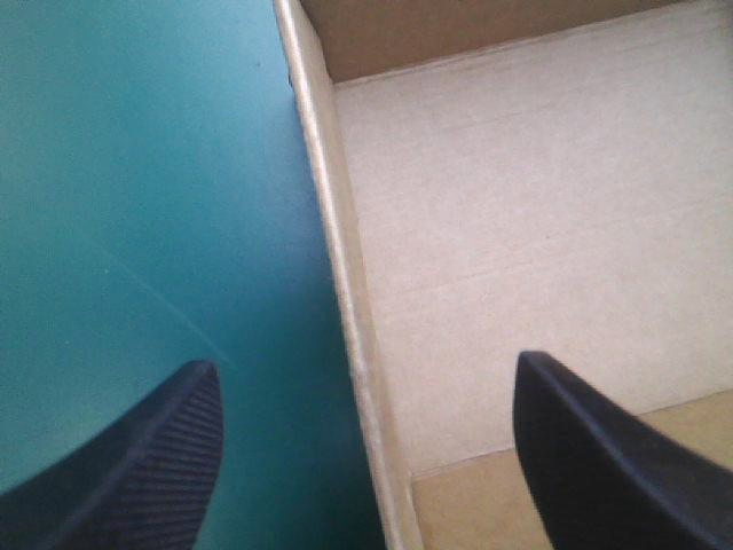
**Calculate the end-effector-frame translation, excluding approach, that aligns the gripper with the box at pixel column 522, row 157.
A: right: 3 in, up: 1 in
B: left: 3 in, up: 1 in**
A

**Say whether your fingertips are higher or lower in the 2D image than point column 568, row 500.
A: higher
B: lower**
A

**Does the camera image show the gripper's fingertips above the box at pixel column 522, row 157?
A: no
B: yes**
A

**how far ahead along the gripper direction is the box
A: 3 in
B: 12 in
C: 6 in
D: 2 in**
C

